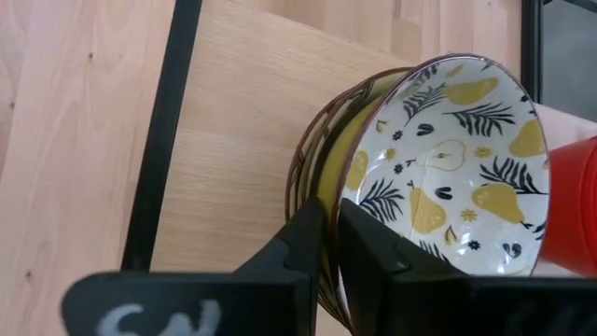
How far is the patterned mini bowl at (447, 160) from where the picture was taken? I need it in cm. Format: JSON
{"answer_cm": 15.0}
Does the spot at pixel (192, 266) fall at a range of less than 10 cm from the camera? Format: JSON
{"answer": false}
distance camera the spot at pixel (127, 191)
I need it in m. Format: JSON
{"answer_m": 0.301}
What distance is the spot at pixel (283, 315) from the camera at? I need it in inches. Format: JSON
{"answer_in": 1.4}
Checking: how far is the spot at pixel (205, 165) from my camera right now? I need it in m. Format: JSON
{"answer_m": 0.189}
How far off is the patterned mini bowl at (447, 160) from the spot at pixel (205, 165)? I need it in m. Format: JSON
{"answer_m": 0.138}
